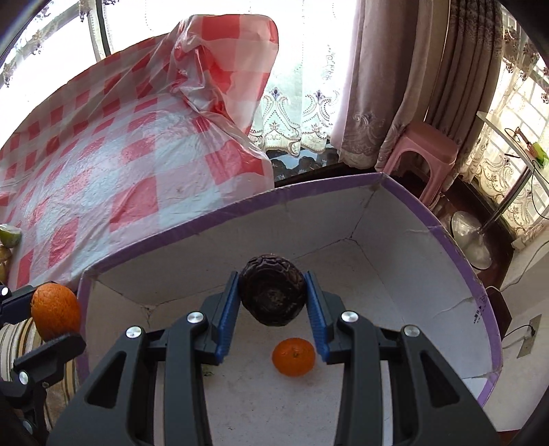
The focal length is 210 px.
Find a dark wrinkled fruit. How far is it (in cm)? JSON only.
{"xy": [272, 295], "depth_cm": 10.6}
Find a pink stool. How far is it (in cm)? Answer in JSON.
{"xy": [425, 151], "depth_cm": 69.4}
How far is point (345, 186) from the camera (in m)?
0.185
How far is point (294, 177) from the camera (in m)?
1.078
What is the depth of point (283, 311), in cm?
10.4
